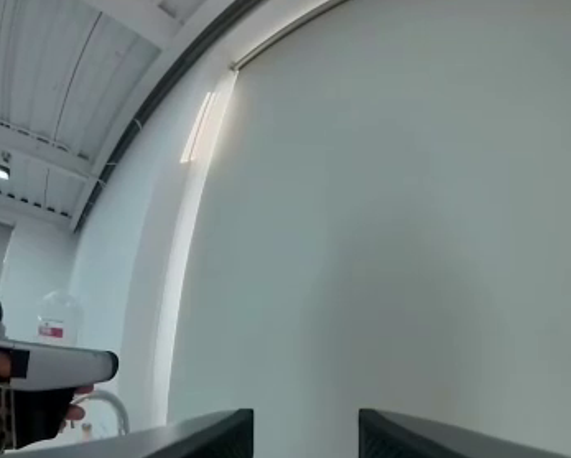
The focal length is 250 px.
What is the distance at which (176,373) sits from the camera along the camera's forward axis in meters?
0.671

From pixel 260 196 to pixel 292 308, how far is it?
347 mm

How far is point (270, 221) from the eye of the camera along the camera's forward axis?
641mm

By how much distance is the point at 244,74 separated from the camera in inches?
49.30

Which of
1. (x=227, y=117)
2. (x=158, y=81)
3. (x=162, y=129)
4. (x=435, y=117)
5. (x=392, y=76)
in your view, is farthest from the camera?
(x=158, y=81)

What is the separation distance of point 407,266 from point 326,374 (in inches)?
9.32

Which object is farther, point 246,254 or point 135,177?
point 135,177

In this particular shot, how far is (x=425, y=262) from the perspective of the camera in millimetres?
362

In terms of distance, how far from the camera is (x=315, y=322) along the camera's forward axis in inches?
17.46

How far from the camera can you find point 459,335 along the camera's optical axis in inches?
11.17

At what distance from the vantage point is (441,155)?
1.367 ft

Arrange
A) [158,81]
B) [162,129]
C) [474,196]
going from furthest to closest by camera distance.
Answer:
[158,81], [162,129], [474,196]

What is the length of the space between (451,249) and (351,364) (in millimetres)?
251

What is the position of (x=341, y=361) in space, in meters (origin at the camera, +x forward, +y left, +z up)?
(0.378, -0.096, -0.225)

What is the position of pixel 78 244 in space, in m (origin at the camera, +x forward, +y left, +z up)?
(3.078, 3.002, -0.099)

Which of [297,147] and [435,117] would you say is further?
[297,147]

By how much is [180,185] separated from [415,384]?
3.197 ft

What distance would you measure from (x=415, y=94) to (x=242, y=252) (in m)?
0.575

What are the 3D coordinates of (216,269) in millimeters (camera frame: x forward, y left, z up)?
(719, 206, -115)

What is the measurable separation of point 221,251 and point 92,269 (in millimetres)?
1272

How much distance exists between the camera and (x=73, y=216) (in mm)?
3178

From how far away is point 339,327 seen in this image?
0.409 metres

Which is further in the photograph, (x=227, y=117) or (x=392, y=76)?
(x=227, y=117)
